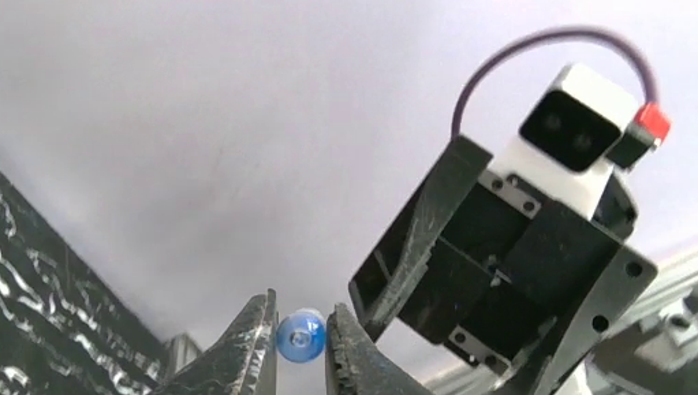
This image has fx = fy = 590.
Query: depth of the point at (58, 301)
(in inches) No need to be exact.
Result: Roughly 23 inches from the viewpoint.
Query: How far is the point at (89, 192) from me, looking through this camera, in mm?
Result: Its depth is about 680 millimeters.
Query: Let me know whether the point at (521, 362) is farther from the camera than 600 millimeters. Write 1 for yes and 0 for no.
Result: 0
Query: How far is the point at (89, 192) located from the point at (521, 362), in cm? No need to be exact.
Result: Roughly 55 centimeters.
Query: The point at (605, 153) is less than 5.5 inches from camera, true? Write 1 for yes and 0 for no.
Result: 0
